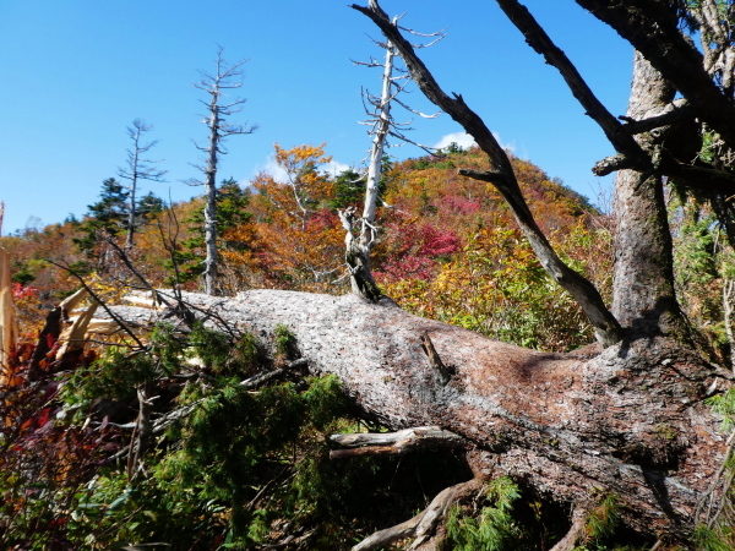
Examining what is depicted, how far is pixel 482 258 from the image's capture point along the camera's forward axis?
4.80 m

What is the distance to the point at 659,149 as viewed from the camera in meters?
1.77

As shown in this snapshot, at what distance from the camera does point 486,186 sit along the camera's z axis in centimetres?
2047

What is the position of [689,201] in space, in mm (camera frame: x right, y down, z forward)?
(2443, -563, 2963)

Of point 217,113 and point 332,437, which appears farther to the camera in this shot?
point 217,113

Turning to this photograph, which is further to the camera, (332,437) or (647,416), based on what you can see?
(332,437)

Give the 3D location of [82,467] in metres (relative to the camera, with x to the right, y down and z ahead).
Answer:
(-1.35, 0.91, 1.85)

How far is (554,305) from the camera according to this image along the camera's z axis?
4270mm

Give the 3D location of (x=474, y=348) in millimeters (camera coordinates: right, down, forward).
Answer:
(685, 465, 2490)

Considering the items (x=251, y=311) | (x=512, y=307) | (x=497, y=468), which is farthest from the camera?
(x=512, y=307)

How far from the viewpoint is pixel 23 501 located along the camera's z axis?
162 cm

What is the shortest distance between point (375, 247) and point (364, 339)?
10.9 m

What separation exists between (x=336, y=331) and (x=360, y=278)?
497 millimetres

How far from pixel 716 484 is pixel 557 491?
67 cm

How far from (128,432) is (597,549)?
3180 millimetres

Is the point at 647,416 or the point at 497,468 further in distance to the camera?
the point at 497,468

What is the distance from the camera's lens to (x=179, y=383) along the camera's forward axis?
3270 mm

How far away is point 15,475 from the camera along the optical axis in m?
1.70

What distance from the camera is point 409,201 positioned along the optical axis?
2022cm

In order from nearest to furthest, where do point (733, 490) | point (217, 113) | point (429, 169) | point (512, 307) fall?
point (733, 490) < point (512, 307) < point (217, 113) < point (429, 169)

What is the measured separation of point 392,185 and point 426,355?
22296 mm

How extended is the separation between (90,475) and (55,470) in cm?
19

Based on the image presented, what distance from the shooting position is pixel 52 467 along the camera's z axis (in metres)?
1.77
